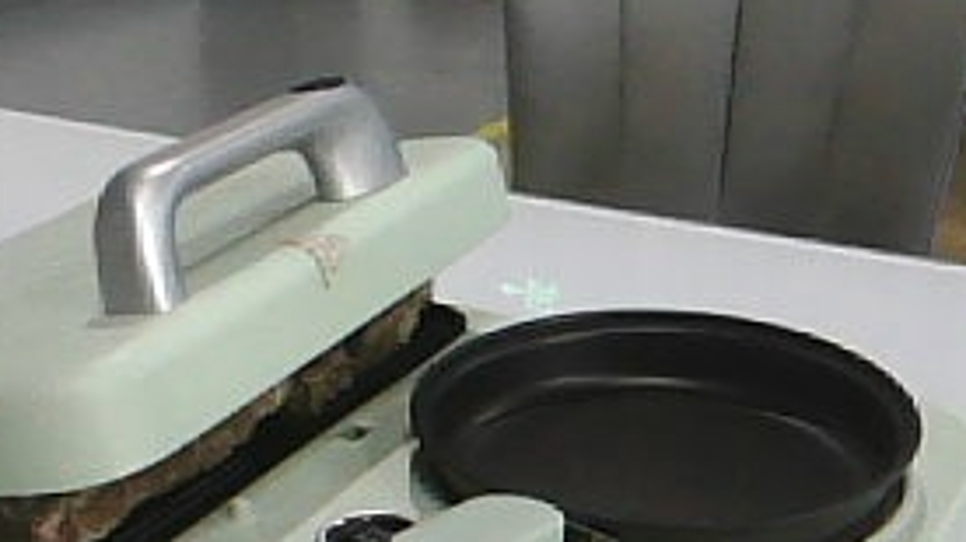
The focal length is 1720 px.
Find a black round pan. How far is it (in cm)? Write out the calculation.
Pixel: (698, 445)
Opposite edges: (421, 442), (918, 442)
Apparent span = 918 - 421 = 497 px
Real span ~ 15.6 cm
Distance = focal length * real span / apparent span = 1720 * 15.6 / 497 = 54.0 cm
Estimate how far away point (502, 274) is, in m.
0.89
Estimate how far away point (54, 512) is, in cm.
47.8
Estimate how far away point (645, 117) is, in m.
1.83
